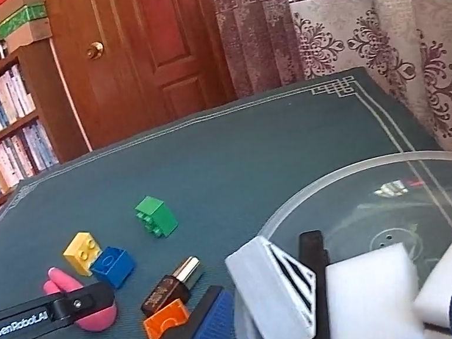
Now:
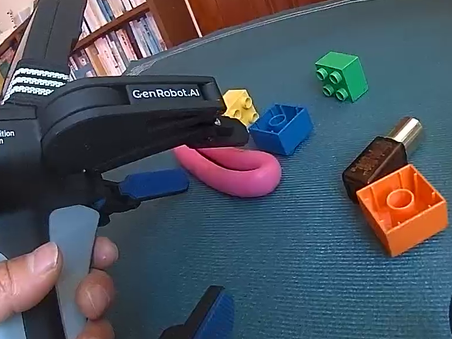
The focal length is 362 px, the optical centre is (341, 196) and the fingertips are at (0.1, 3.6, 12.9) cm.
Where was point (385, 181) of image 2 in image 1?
[160, 313]
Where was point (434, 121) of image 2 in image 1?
[220, 252]
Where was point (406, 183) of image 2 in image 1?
[173, 314]
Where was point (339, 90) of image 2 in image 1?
[154, 229]
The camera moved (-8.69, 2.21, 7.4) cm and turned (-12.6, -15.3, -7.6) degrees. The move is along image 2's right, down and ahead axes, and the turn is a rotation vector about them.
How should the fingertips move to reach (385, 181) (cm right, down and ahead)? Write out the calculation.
Same point in image 1: (160, 313)
Lens distortion: too large to triangulate
Estimated depth ≈ 17.4 cm
Right of the camera = (x - centre x) × depth / focal length = (385 - 341) × 17.4 / 362 = 2.1 cm
Down from the camera = (y - centre y) × depth / focal length = (181 - 196) × 17.4 / 362 = -0.7 cm
Offset = (right, down, depth) - fingertips = (2.1, -0.7, 17.4) - (0.1, 3.6, 12.9) = (2.0, -4.3, 4.5) cm
If I closed now, would that point be between the fingertips? no
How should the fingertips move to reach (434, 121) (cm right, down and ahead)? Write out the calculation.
Same point in image 1: (220, 252)
Lens distortion: too large to triangulate
Estimated depth ≈ 23.3 cm
Right of the camera ≈ 6.2 cm
Down from the camera ≈ -5.0 cm
Offset = (right, down, depth) - fingertips = (6.2, -5.0, 23.3) - (0.1, 3.6, 12.9) = (6.1, -8.6, 10.4) cm
If I closed now, would that point be between the fingertips? no
